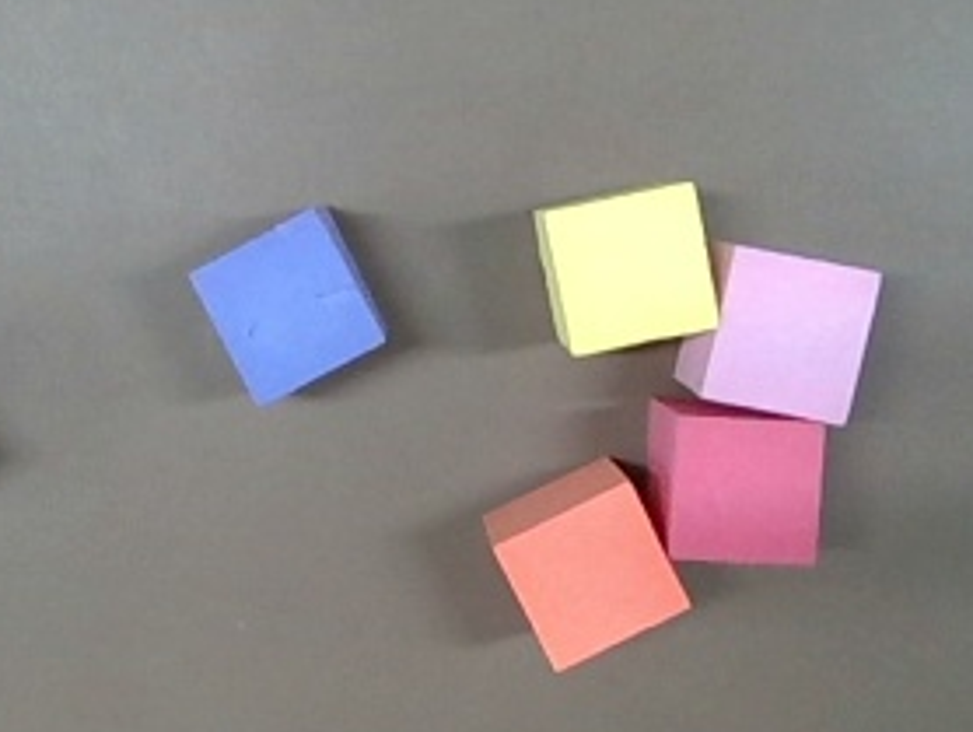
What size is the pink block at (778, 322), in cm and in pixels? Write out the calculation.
Real span ≈ 6.1 cm
Opposite edges: (759, 408), (793, 258)
Span in pixels = √((793 - 759)² + (408 - 258)²) = 154 px
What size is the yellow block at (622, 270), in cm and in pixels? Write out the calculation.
Real span ≈ 6.5 cm
Opposite edges: (546, 285), (708, 254)
Span in pixels = √((708 - 546)² + (285 - 254)²) = 165 px
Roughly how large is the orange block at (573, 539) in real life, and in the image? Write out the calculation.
Real span ≈ 7.3 cm
Opposite edges: (546, 484), (624, 640)
Span in pixels = √((624 - 546)² + (640 - 484)²) = 174 px
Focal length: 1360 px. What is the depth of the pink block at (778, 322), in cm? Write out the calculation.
Depth = focal length × real span / span in pixels = 1360 × 6.1 / 154 = 53.9 cm
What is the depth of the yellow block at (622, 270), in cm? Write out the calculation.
Depth = focal length × real span / span in pixels = 1360 × 6.5 / 165 = 53.6 cm
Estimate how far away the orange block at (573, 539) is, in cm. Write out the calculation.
Depth = focal length × real span / span in pixels = 1360 × 7.3 / 174 = 57.1 cm
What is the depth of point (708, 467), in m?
0.547
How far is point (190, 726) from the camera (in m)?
0.631
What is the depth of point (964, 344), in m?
0.597
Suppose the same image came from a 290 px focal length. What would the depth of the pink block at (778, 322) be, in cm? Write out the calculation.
Depth = focal length × real span / span in pixels = 290 × 6.1 / 154 = 11.5 cm
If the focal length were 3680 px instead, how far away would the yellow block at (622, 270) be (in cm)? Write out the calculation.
Depth = focal length × real span / span in pixels = 3680 × 6.5 / 165 = 145.0 cm
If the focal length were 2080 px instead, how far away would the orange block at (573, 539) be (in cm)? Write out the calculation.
Depth = focal length × real span / span in pixels = 2080 × 7.3 / 174 = 87.3 cm
